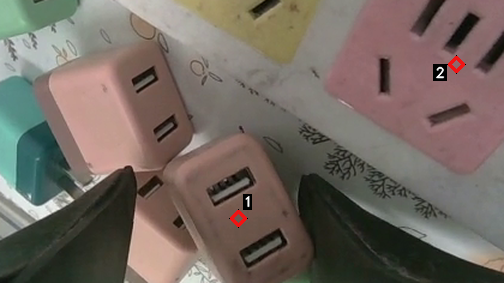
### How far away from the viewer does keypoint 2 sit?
0.082 metres

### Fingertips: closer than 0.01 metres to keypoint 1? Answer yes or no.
No

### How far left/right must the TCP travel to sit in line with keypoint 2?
Right by 0.043 metres

